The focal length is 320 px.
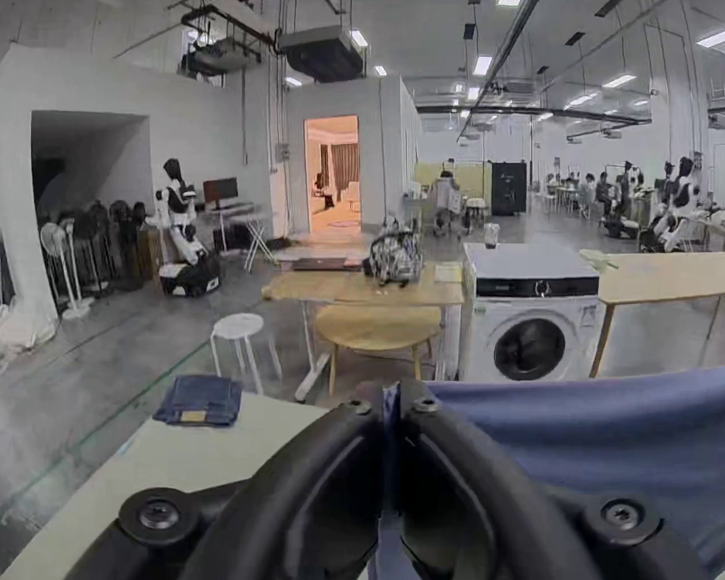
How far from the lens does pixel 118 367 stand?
2.129 m

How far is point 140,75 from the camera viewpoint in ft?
10.608

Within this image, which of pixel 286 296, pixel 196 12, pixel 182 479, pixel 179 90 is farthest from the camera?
pixel 179 90

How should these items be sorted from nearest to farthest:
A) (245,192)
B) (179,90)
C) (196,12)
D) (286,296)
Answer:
(286,296)
(196,12)
(179,90)
(245,192)

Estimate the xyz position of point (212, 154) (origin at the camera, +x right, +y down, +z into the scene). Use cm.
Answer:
(-275.7, -234.0, 507.6)

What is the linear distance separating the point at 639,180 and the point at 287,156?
23.862 ft

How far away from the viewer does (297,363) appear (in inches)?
89.14

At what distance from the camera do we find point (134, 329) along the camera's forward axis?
8.946 feet

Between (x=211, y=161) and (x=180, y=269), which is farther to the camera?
(x=211, y=161)

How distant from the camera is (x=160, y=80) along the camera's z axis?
3612 millimetres

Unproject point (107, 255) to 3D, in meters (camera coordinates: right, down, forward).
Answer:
(-3.791, -0.344, 3.838)

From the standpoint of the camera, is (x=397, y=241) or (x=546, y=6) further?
(x=546, y=6)

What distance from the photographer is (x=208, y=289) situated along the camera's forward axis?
11.703ft

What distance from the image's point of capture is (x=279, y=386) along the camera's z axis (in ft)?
6.616

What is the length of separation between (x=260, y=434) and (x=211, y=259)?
10.303ft

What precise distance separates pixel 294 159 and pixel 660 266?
6.285 meters

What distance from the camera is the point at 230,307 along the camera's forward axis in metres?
3.279

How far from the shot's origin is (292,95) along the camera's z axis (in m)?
5.676

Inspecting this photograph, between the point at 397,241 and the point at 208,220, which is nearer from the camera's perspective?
the point at 397,241

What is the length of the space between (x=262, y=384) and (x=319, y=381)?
15.21 inches

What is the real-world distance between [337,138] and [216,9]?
148.68 inches

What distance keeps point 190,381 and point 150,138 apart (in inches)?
174.19

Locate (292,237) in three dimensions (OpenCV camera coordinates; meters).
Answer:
(-1.371, -0.987, 6.116)
